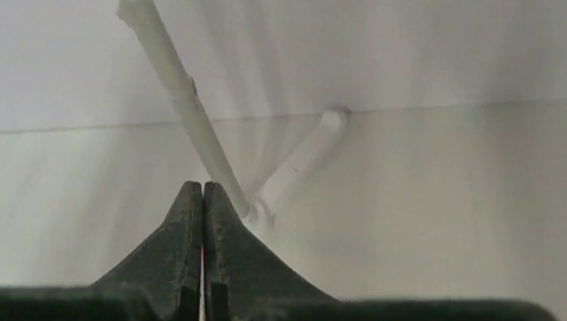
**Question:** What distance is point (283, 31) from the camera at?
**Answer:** Point (283, 31) sits about 0.585 meters away.

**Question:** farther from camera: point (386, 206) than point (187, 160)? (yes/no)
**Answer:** No.

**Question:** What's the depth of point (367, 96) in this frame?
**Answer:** I'd say 0.661 meters.

